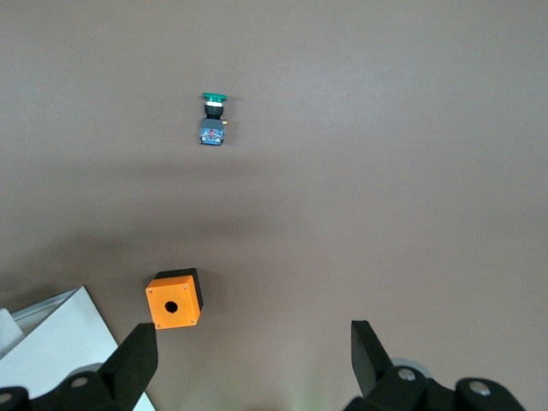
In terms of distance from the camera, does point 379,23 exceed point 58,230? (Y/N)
N
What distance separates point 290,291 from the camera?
Roughly 617 mm.
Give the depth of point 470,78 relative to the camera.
About 527 mm from the camera.
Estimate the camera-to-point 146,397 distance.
Somewhere near 665 mm.
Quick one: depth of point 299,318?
Approximately 631 mm.
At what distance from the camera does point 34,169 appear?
About 554 mm.
